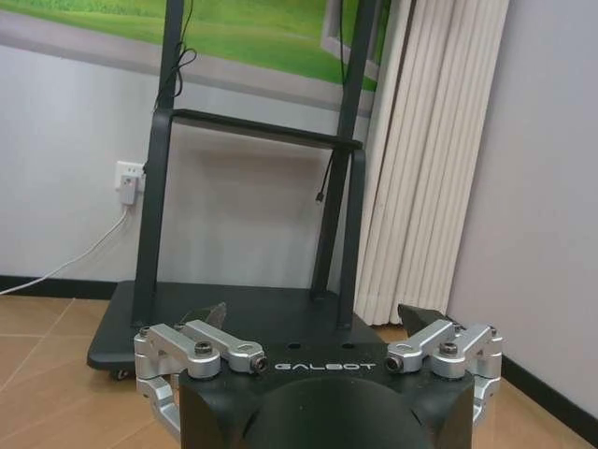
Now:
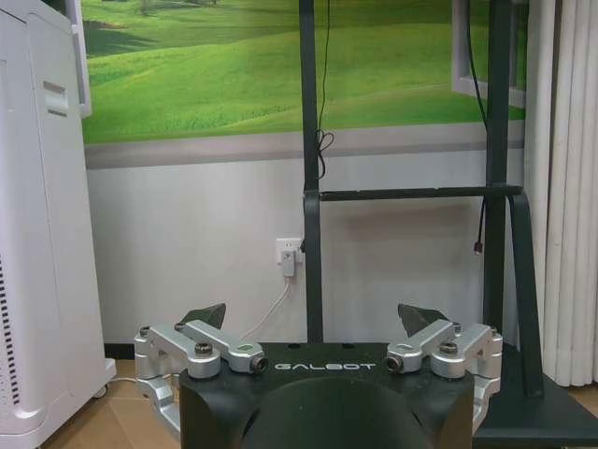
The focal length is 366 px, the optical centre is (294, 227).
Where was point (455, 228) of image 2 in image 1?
[303, 181]
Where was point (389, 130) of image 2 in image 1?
[255, 70]
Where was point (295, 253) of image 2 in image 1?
[138, 179]
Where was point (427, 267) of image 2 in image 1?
[272, 215]
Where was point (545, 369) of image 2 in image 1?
[356, 309]
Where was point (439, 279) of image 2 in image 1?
[282, 227]
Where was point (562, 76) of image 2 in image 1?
[408, 57]
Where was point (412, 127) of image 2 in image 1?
[278, 73]
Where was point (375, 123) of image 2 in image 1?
[243, 58]
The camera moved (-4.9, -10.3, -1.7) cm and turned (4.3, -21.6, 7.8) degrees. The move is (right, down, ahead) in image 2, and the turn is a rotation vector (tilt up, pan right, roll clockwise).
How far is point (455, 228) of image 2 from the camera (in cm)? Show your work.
Same point in image 1: (303, 181)
Lens distortion: small
Without the rotation = (303, 181) rotated by (-4.3, 21.6, -7.8) degrees = (443, 195)
Shift in y = 195 − 228 = -33 px
Pixels from centre = 195 − 227 = -32 px
Depth = (focal length × move down − pixels from centre × move ahead) ÷ shift = (366 × (-10.3) − (-32) × (-1.7)) ÷ (-33) = (-3769.8 − 54.4) ÷ (-33) = -3824.2 ÷ (-33) = 115.9 cm
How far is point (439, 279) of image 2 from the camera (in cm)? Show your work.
Same point in image 1: (282, 227)
Lens distortion: small
Without the rotation = (282, 227) rotated by (-4.3, 21.6, -7.8) degrees = (427, 247)
Shift in y = 247 − 279 = -32 px
Pixels from centre = 247 − 227 = 20 px
Depth = (focal length × move down − pixels from centre × move ahead) ÷ shift = (366 × (-10.3) − 20 × (-1.7)) ÷ (-32) = (-3769.8 − (-34)) ÷ (-32) = -3735.8 ÷ (-32) = 116.7 cm
